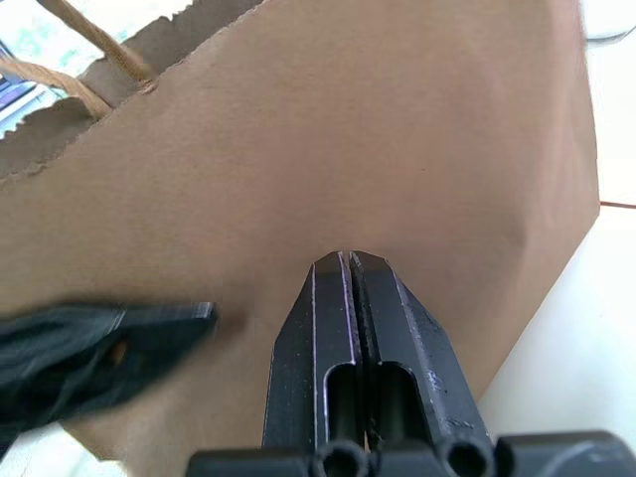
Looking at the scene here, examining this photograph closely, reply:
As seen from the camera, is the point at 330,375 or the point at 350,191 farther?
the point at 350,191

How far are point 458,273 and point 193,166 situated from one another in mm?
79

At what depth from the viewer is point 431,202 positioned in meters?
0.107

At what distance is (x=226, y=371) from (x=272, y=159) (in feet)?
0.185

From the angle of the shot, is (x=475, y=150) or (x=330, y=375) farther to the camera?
(x=475, y=150)

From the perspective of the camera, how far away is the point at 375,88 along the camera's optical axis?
9.4 centimetres

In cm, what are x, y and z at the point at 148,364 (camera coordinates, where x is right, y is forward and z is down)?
(-3.8, 8.9, 2.9)

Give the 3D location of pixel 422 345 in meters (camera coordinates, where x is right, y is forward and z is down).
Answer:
(0.018, 0.064, 0.018)

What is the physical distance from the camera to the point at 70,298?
0.290 ft

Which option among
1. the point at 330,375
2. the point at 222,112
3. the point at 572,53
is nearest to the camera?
the point at 330,375

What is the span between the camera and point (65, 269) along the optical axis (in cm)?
8.9

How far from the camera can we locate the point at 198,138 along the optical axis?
0.273ft

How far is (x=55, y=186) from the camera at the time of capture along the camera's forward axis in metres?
0.079

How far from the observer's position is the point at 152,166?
82 mm

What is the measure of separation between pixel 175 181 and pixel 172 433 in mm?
69

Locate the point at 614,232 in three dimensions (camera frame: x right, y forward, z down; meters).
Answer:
(0.133, 0.170, -0.003)

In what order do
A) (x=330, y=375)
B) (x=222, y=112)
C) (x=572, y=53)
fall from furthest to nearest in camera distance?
(x=572, y=53)
(x=222, y=112)
(x=330, y=375)

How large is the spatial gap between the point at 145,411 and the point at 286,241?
5.8 cm

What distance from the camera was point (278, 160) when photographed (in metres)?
0.091

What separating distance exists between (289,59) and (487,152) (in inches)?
2.41

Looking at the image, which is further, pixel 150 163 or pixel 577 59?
pixel 577 59

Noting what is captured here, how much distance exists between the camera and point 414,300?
0.241ft

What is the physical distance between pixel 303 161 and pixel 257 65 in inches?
0.92
